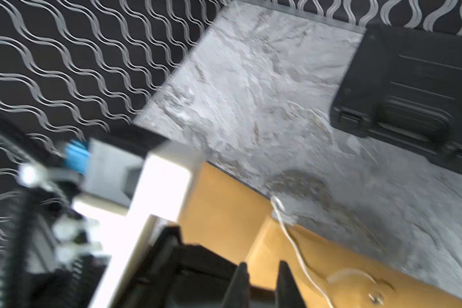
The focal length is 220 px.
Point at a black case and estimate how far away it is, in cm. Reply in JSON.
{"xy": [430, 93], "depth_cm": 33.5}
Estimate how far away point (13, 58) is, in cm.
39.2
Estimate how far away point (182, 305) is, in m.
0.115
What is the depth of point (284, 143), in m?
0.439
